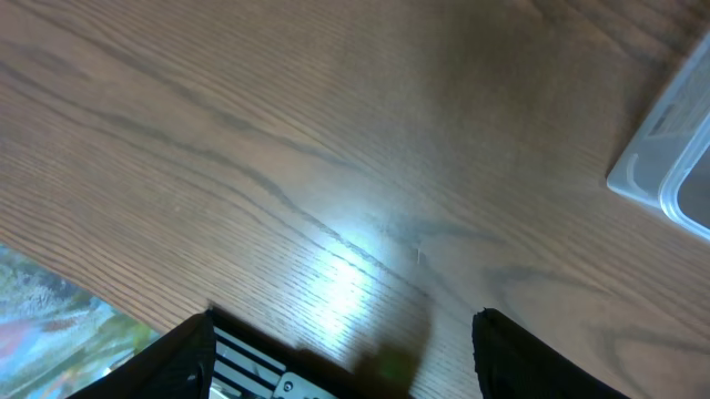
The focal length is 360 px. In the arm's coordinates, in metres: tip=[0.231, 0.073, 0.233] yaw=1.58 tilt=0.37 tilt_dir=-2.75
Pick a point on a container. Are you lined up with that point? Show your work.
Container: pixel (659, 175)
Where the gripper would land: (393, 206)
Offset right in the picture ≈ 0.170 m
Offset up in the picture ≈ 0.036 m
Picture right, in the arm's axes = (cos(yaw), sin(yaw)) = (cos(1.58), sin(1.58)) = (-0.009, 1.000)
Picture up, in the arm's axes = (-sin(yaw), cos(yaw)) = (-1.000, -0.009)
Move = offset right * picture right + offset up * picture up = 0.170 * (-0.009, 1.000) + 0.036 * (-1.000, -0.009) = (-0.038, 0.170) m
New position = tip + move = (0.231, 0.073) + (-0.038, 0.170) = (0.193, 0.243) m
Length of the move = sqrt((-0.038)^2 + 0.170^2) = 0.174 m
Lined up (within 0.02 m)? 0.174 >= 0.02, so no
